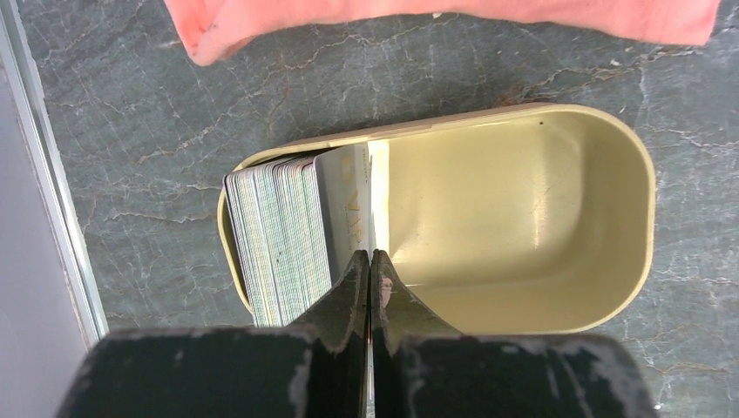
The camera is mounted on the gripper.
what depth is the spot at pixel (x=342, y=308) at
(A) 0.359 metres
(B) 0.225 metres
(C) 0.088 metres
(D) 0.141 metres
(C)
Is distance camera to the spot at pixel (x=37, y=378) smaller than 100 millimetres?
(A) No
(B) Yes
(A)
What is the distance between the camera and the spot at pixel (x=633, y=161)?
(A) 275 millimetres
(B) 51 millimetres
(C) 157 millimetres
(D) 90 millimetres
(C)
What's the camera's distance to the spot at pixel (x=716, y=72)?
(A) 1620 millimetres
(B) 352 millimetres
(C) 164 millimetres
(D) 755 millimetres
(C)
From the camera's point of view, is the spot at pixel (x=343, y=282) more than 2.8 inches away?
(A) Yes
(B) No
(A)
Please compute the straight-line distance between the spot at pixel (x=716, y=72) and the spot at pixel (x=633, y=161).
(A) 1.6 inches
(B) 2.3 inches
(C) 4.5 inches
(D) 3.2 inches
(B)
